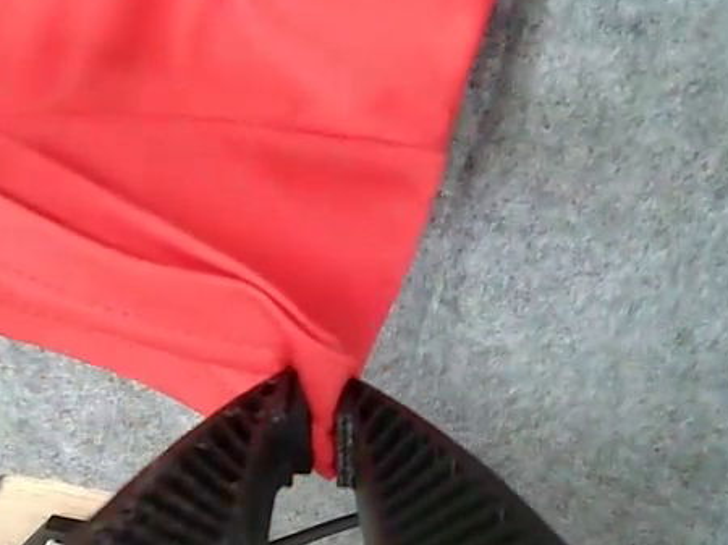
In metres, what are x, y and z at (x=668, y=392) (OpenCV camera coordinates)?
(0.086, 0.034, 0.208)

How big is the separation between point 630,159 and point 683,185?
1.6 centimetres

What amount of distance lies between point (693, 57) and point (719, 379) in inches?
3.51

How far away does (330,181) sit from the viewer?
0.176m

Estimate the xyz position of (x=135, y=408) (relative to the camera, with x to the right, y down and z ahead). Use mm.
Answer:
(-66, 39, 213)

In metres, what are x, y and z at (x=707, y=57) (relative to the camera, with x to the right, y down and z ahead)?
(0.081, -0.051, 0.176)

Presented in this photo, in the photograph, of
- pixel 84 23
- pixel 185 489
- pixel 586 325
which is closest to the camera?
pixel 185 489

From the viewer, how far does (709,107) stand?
18.0 centimetres

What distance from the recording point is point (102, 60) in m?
0.175

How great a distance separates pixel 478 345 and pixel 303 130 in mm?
76

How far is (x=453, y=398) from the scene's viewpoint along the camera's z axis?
0.688 feet

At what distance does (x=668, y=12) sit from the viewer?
0.173 metres

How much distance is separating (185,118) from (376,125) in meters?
0.046

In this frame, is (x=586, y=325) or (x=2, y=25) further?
(x=586, y=325)

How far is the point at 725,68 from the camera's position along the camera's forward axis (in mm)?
177

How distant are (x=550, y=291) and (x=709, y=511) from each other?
0.293ft

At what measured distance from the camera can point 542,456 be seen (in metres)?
0.216

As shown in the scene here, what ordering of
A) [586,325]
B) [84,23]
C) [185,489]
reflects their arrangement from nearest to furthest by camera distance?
1. [185,489]
2. [84,23]
3. [586,325]

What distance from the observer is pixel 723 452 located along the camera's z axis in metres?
0.214

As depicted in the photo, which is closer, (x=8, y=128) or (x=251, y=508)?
(x=251, y=508)

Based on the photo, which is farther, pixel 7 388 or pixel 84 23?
pixel 7 388

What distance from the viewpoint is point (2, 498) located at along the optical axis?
227 millimetres

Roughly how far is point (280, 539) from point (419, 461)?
0.134 meters
